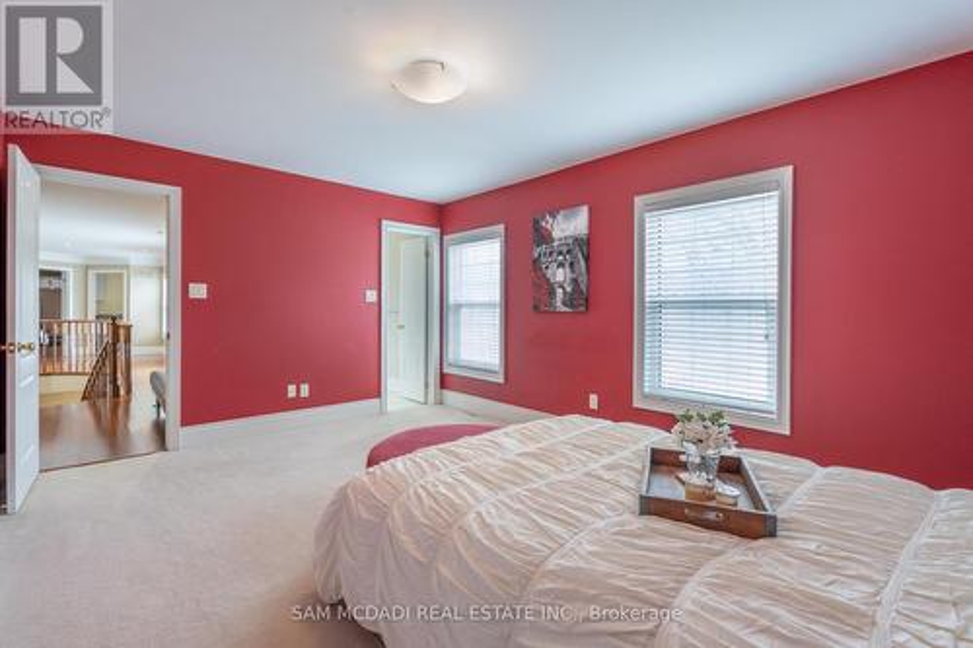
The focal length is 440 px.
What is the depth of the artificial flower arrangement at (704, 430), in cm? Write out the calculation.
Opposite edges: (671, 430), (732, 430)
Actual size ≈ 19.9 cm
Apparent size = 732 - 671 = 61 px
Distance = focal length × actual size / apparent size = 440 × 19.9 / 61 = 143.5 cm
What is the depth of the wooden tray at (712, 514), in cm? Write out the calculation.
Opposite edges: (639, 496), (778, 524)
Actual size ≈ 39.8 cm
Apparent size = √((778 - 639)² + (524 - 496)²) = 142 px
Distance = focal length × actual size / apparent size = 440 × 39.8 / 142 = 123.3 cm
